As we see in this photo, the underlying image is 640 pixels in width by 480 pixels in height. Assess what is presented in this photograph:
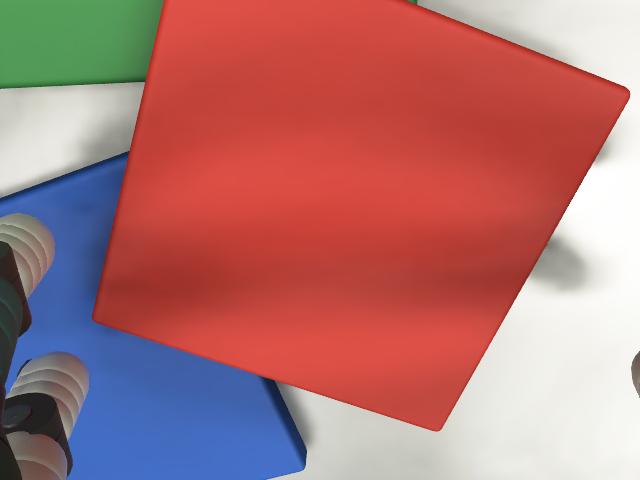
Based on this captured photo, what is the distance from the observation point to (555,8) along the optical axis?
135 mm

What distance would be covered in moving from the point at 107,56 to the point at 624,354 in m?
0.162

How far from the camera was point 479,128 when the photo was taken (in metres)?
0.127

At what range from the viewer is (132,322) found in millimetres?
151

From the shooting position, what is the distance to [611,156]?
0.485 feet

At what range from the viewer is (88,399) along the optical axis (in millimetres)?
174

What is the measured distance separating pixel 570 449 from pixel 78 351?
155mm

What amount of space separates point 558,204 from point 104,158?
0.115m

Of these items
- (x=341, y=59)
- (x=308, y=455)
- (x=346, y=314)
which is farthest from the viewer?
(x=308, y=455)

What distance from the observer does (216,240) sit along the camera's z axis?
0.140 m

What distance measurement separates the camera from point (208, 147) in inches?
5.17

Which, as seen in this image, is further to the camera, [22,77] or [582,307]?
[582,307]

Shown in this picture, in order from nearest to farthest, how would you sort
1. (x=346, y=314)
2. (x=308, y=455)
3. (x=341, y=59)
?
1. (x=341, y=59)
2. (x=346, y=314)
3. (x=308, y=455)

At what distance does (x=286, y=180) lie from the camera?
134 mm

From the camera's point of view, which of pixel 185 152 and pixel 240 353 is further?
pixel 240 353

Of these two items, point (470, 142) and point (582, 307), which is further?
point (582, 307)

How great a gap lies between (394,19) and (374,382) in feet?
0.297

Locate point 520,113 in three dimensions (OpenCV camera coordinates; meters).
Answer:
(0.043, -0.027, 0.125)

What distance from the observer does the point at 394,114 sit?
127 mm

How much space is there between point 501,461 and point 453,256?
0.290 ft

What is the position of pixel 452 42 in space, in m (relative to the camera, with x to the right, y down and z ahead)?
(0.027, -0.041, 0.120)

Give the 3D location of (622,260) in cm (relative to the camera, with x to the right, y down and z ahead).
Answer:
(8.3, 0.6, 15.9)

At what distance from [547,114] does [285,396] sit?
0.370ft
